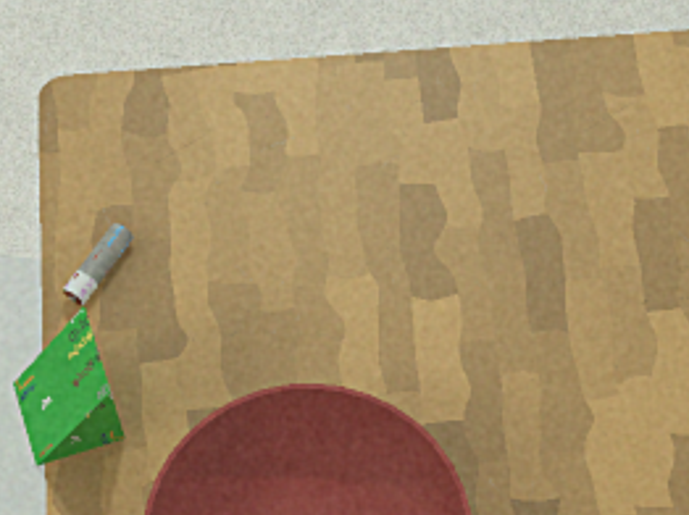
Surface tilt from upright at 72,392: 36°
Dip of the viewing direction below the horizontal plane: 63°
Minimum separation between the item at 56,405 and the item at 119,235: 3.1 cm
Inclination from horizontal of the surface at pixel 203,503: 39°
